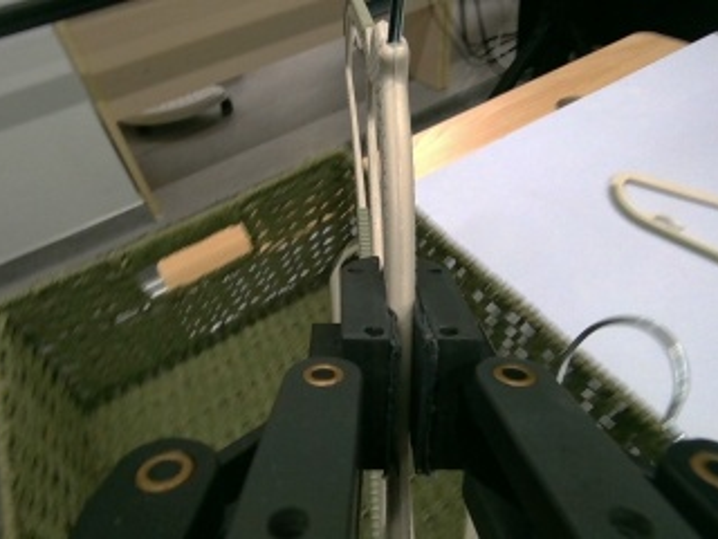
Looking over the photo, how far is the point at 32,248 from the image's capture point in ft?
4.342

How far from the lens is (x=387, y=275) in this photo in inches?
3.54

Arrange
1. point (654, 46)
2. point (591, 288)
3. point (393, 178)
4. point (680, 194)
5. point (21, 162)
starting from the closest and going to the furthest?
1. point (393, 178)
2. point (591, 288)
3. point (680, 194)
4. point (654, 46)
5. point (21, 162)

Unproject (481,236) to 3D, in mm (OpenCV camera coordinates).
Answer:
(114, -30, 460)

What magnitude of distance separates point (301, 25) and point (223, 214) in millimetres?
1300

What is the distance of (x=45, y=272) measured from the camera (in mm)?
1372

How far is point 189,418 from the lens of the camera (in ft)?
1.154

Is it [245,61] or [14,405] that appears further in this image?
[245,61]

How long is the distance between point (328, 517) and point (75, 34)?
1415mm

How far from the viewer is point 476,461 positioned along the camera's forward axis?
78 mm

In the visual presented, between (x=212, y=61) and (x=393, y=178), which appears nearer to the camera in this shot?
(x=393, y=178)

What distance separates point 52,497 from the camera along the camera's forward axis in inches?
9.73

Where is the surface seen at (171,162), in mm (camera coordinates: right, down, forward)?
(-663, -376, 1693)

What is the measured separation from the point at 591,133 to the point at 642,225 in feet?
0.511

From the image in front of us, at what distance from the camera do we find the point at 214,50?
52.82 inches

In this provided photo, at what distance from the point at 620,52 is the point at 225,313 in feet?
2.259

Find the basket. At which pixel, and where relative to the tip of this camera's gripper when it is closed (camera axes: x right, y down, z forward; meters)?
(57, 414), offset (-0.201, 0.086, 0.192)

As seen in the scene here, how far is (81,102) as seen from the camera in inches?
46.69
